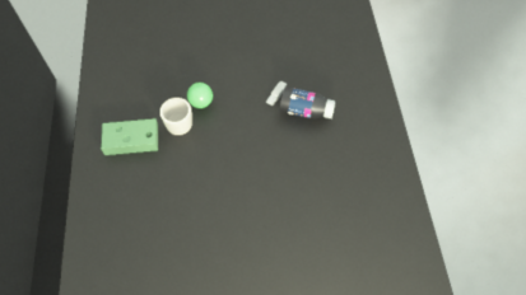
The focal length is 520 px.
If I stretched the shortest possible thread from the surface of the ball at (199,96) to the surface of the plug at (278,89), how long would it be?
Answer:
0.094 m
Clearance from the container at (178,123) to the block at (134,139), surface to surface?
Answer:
0.012 m
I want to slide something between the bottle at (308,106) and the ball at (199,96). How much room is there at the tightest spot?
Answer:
0.118 m
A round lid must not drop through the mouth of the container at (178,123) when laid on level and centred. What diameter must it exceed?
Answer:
0.043 m
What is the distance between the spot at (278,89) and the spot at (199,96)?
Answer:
0.138 m
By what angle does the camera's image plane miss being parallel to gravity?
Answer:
63 deg
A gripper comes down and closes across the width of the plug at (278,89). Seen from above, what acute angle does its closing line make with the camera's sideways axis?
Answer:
32 deg
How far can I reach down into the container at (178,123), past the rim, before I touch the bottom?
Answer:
0.036 m
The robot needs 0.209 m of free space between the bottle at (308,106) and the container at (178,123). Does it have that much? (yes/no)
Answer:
no
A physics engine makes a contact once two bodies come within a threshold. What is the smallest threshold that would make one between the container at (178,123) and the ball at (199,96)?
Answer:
0.011 m
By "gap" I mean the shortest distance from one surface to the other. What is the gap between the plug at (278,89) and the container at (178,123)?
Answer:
0.132 m
